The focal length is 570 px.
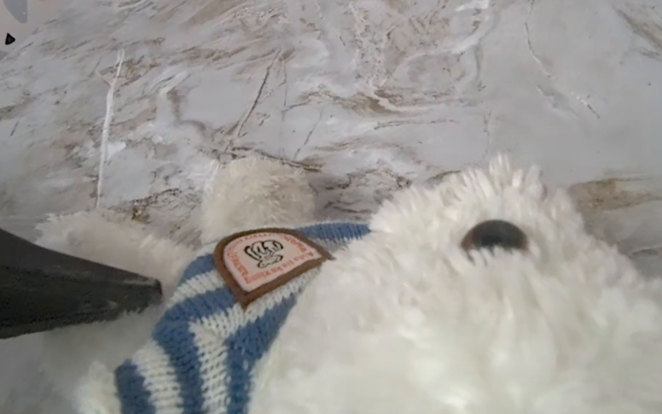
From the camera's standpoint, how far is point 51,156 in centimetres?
49.2

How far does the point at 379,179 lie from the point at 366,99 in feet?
0.238

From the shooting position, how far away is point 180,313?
164mm

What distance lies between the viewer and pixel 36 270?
159mm

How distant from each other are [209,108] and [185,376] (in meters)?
0.335

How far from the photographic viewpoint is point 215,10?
546 mm

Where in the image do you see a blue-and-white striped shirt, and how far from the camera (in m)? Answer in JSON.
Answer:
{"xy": [180, 405], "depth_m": 0.145}

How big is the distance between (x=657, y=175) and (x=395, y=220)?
0.230m

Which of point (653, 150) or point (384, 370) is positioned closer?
point (384, 370)

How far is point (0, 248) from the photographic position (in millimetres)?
157

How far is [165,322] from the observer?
16.4cm

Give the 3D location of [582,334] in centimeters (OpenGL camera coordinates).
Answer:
(4.5, -2.1, -10.0)

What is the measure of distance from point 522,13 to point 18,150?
0.431 metres

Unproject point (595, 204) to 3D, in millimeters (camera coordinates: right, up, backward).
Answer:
(143, 2, -302)

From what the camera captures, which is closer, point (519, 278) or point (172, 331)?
point (519, 278)

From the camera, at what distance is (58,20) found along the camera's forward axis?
63.8 cm

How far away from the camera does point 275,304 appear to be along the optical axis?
16.6cm

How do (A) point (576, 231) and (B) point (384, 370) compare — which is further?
(A) point (576, 231)
